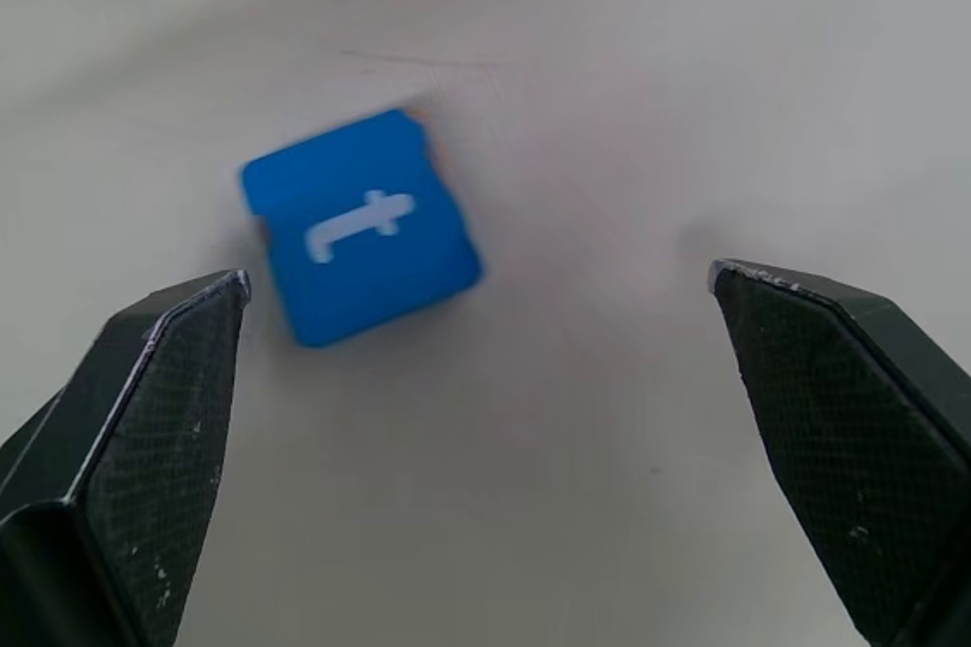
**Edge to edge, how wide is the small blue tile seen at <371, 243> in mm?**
29 mm

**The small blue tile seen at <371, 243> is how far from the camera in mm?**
104 mm

